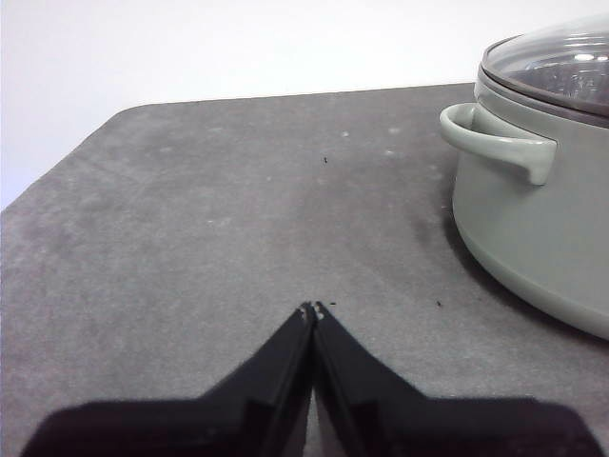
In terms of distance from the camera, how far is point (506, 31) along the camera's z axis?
72.7 centimetres

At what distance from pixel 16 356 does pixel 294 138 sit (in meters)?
0.41

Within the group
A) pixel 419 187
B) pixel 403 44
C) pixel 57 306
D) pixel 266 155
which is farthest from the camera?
pixel 403 44

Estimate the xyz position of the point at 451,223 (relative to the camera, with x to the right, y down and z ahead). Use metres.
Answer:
(0.125, -0.005, 0.387)

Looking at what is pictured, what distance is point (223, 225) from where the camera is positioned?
41.2 centimetres

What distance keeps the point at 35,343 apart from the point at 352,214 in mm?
272

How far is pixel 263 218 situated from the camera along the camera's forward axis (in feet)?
1.37

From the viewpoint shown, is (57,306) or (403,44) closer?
(57,306)

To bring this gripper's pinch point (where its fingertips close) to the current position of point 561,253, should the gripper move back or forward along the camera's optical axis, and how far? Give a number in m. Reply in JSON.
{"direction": "forward", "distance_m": 0.104}

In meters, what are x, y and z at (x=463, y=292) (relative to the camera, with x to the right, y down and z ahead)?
(0.109, 0.045, 0.309)

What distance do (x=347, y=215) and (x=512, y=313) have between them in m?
0.17

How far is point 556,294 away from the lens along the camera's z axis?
0.815 feet

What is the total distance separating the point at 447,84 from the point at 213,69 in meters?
0.41

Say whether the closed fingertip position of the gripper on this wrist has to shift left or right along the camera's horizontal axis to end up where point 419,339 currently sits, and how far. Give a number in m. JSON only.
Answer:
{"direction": "right", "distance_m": 0.069}

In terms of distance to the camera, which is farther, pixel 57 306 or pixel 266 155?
pixel 266 155

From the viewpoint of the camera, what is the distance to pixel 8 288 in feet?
1.15

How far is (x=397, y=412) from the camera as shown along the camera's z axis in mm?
55

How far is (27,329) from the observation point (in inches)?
12.17

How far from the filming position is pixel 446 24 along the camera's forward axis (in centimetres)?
72.0

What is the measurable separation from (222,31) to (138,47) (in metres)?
0.14

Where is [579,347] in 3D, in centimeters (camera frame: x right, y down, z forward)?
(16.1, 7.1, 26.1)

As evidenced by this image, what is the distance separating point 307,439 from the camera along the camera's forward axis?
0.23m

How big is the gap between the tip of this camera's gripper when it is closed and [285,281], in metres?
0.20

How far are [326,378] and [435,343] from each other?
19.7 cm

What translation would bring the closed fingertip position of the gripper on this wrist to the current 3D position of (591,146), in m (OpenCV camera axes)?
(0.132, -0.066, 0.072)

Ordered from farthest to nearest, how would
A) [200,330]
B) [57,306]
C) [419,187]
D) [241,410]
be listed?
[419,187]
[57,306]
[200,330]
[241,410]

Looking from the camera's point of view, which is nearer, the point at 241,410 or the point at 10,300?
the point at 241,410
